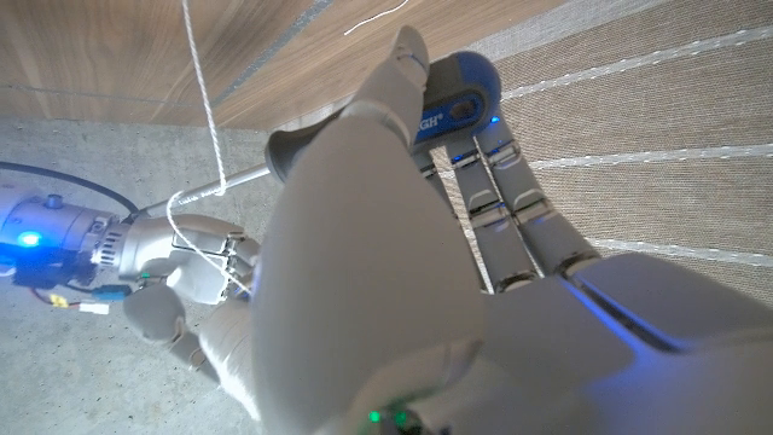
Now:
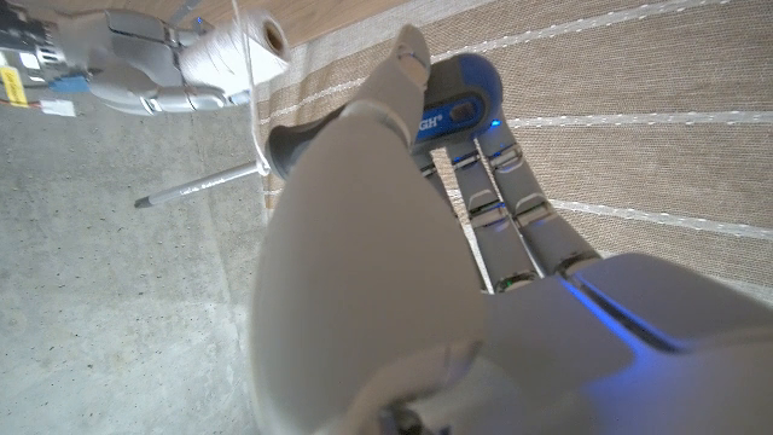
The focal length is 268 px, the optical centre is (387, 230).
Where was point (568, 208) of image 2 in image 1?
[604, 246]
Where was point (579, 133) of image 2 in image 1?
[606, 172]
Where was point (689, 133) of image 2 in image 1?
[726, 167]
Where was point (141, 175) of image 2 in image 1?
hidden
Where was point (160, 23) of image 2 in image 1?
moved
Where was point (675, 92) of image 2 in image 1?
[704, 128]
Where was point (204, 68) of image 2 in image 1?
moved
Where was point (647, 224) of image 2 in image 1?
[696, 260]
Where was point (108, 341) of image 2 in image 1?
[148, 391]
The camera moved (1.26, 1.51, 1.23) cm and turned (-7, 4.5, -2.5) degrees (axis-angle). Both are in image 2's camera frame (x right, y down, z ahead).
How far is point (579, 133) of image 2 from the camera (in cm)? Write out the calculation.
In image 1: (606, 172)
Lens distortion: small, but non-square pixels can throw off triangulation
Estimated depth ≈ 36.3 cm
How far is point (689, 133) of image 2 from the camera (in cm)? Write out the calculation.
In image 1: (726, 167)
Lens distortion: small, but non-square pixels can throw off triangulation
Estimated depth ≈ 30.2 cm
